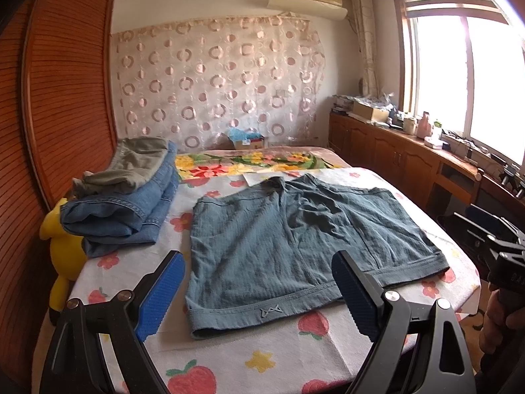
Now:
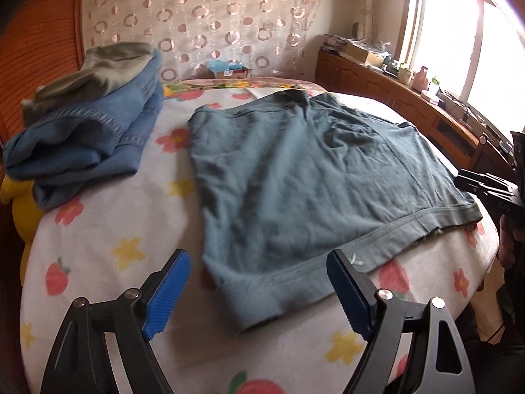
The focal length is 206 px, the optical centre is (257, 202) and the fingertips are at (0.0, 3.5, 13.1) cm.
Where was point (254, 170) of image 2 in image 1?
[227, 247]
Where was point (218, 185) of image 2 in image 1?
[202, 257]
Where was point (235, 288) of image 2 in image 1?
[196, 311]
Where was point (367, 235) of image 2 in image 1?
[295, 293]
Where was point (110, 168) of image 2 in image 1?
[138, 238]
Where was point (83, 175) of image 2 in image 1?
[119, 240]
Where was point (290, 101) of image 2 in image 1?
[272, 187]
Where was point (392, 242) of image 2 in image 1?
[315, 298]
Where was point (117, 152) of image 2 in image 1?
[143, 228]
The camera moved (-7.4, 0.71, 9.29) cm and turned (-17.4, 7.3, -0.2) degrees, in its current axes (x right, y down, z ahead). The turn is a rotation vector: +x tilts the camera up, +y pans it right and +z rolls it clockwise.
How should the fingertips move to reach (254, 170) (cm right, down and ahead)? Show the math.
Match in image 1: (227, 247)
Lens distortion: small
Corrected for the turn = (227, 247) rotated by (17.4, -7.3, 0.2) degrees = (200, 184)
Shift in x = 200 − 254 = -54 px
Pixels from centre = 200 − 257 = -57 px
Depth = (focal length × move right − pixels from centre × move ahead) ÷ shift = (206 × (-7.4) − (-57) × 9.29) ÷ (-54) = (-1524.4 − (-529.53)) ÷ (-54) = -994.87 ÷ (-54) = 18.4 cm
Right of the camera = (x − centre x) × depth ÷ focal length = (254 − 257) × 18.4 ÷ 206 = -0.3 cm
Down from the camera = (y − centre y) × depth ÷ focal length = (170 − 202) × 18.4 ÷ 206 = -2.9 cm
Offset = (right, down, depth) − fingertips = (-0.3, -2.9, 18.4) − (0.0, 3.5, 13.1) = (-0.3, -6.4, 5.3) cm
Would closing now pinch that exact spot? no
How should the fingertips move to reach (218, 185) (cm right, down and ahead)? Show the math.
Match in image 1: (202, 257)
Lens distortion: too large to triangulate
Depth ≈ 16.3 cm
Right of the camera = (x − centre x) × depth ÷ focal length = (218 − 257) × 16.3 ÷ 206 = -3.1 cm
Down from the camera = (y − centre y) × depth ÷ focal length = (185 − 202) × 16.3 ÷ 206 = -1.3 cm
Offset = (right, down, depth) − fingertips = (-3.1, -1.3, 16.3) − (0.0, 3.5, 13.1) = (-3.1, -4.8, 3.2) cm
Would closing now pinch that exact spot? no
